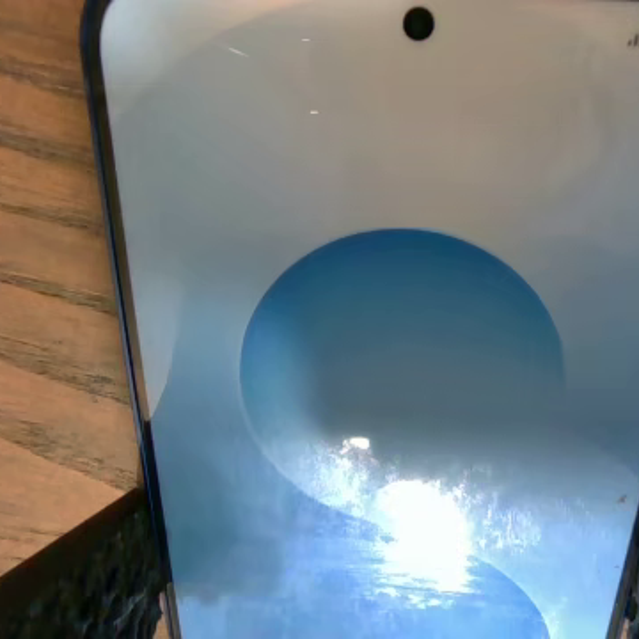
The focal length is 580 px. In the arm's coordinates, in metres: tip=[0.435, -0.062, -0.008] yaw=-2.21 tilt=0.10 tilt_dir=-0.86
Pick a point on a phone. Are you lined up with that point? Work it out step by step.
Phone: pixel (418, 180)
Spot straight below the gripper: (397, 524)
Gap right in the picture ≈ 0.002 m
Gap up in the picture ≈ 0.056 m
Picture right, in the arm's axes = (cos(yaw), sin(yaw)) = (cos(-2.21), sin(-2.21)) = (-0.597, -0.803)
Picture up, in the arm's axes = (-sin(yaw), cos(yaw)) = (0.803, -0.597)
Move = gap right × picture right + gap up × picture up = 0.002 × (-0.597, -0.803) + 0.056 × (0.803, -0.597) = (0.044, -0.035) m
Target = tip + move = (0.435, -0.062) + (0.044, -0.035) = (0.479, -0.097) m
Distance to move = √(0.044² + (-0.035)²) = 0.056 m
Lined up (within 0.02 m)? 0.056 ≥ 0.02, so no
